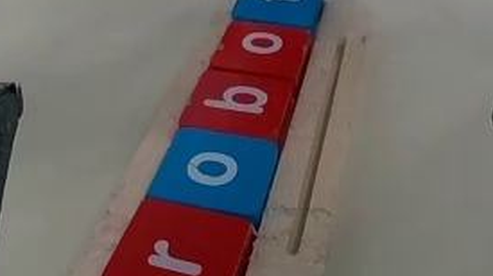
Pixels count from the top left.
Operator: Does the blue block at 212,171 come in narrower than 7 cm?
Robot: Yes.
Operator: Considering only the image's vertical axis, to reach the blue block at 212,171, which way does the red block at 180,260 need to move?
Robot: up
